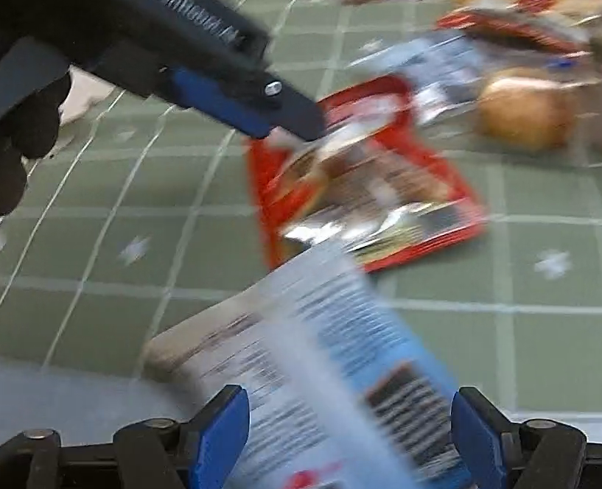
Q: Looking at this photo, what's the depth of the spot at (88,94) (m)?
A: 0.373 m
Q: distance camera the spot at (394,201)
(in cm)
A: 24.8 cm
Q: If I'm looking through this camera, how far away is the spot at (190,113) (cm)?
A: 34.4 cm
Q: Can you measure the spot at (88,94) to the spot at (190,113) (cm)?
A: 9.4 cm
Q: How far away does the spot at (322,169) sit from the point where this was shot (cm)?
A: 26.5 cm
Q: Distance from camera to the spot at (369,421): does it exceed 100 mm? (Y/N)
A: Y
